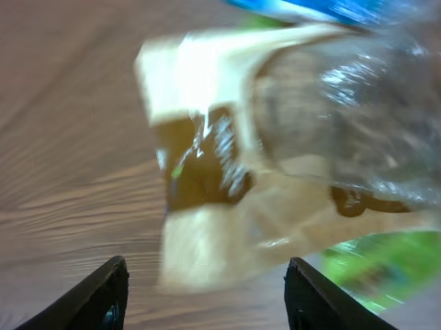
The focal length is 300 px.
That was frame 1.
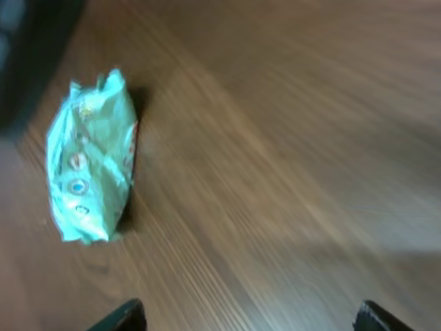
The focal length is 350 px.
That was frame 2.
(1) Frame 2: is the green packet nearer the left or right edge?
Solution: Left
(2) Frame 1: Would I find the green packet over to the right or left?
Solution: Right
